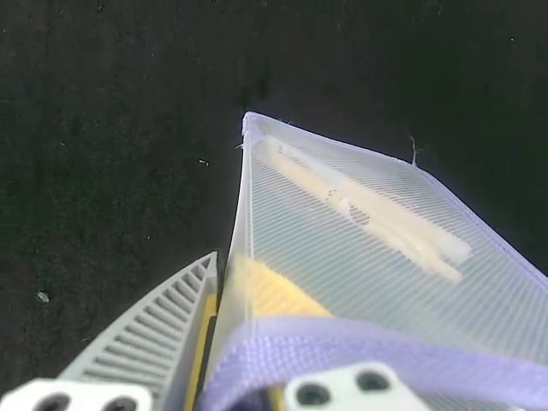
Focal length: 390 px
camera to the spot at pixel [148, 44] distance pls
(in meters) 0.24 meters.
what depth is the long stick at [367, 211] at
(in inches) 9 inches.
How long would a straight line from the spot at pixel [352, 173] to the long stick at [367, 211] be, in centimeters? 3 centimeters.
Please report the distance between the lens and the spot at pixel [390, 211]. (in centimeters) 24 centimeters.
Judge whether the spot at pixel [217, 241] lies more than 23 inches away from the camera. No.
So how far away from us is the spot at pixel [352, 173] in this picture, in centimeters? 25 centimeters.
